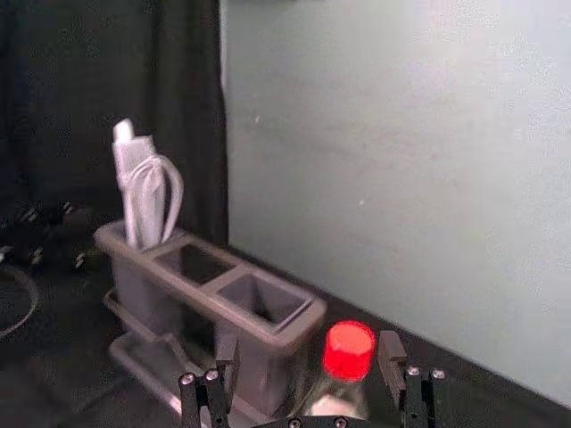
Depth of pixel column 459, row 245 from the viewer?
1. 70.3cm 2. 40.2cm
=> 1
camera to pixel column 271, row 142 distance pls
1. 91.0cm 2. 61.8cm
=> 1
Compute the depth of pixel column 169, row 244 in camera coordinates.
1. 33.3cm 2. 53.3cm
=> 1
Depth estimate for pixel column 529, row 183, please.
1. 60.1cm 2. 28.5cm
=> 1
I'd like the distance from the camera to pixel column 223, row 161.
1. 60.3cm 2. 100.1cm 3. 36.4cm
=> 2
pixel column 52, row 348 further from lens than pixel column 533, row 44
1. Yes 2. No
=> 2
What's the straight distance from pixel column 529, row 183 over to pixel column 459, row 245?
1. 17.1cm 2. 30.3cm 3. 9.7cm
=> 1
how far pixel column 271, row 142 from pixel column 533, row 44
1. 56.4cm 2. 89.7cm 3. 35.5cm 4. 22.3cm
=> 1
